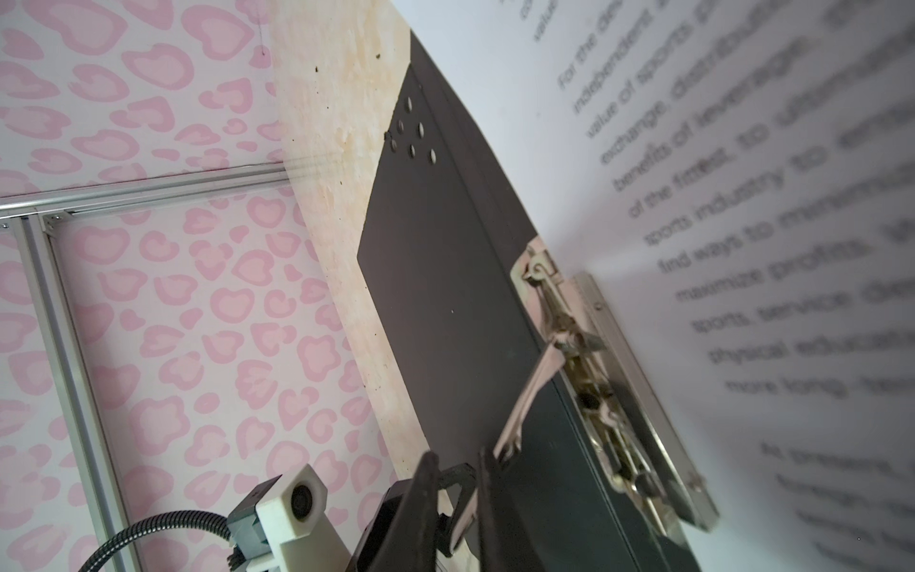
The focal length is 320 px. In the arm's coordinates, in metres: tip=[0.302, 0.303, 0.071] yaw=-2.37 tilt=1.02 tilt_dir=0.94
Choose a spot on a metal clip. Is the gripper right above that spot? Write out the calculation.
Metal clip: pixel (589, 371)
Where the gripper would land: (563, 394)
Error right in the image ≈ 0.006 m
Error up in the image ≈ 0.018 m
Image right, in the arm's axes = (cos(yaw), sin(yaw)) = (cos(-2.37), sin(-2.37)) = (-0.717, -0.697)
Image up, in the arm's axes = (-sin(yaw), cos(yaw)) = (0.697, -0.717)
Move = error right · image right + error up · image up = 0.006 · (-0.717, -0.697) + 0.018 · (0.697, -0.717) = (0.008, -0.017) m
Goal = tip + move = (0.302, 0.303) + (0.008, -0.017) = (0.310, 0.286) m
Distance to move = √(0.008² + (-0.017)²) = 0.019 m
Lined up (within 0.02 m)? 0.019 < 0.02, so yes
